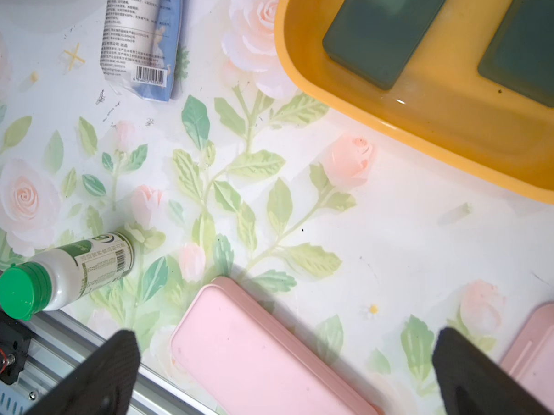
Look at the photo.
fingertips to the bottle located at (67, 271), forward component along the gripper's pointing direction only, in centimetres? 13.6
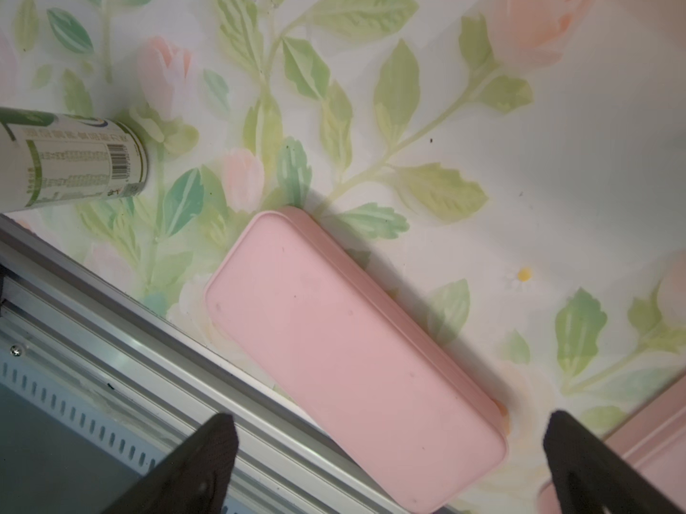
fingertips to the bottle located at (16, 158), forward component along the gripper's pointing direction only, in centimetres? 9.0
